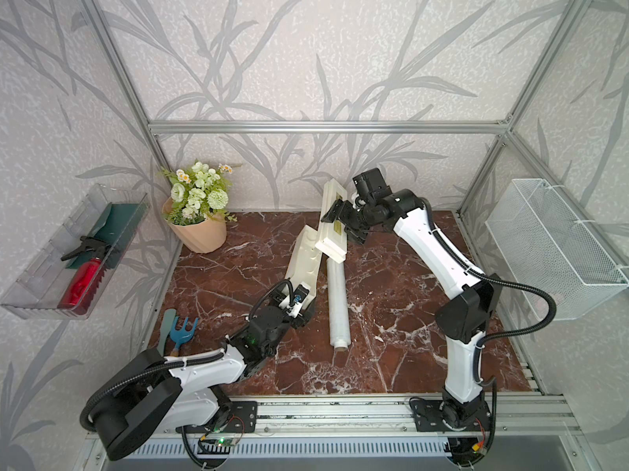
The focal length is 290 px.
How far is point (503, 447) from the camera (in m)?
0.716
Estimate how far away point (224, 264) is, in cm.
106.4
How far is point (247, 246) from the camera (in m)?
1.121
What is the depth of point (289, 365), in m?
0.838
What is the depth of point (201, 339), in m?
0.891
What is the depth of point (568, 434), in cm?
72.8
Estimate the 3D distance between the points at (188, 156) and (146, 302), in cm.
54.0
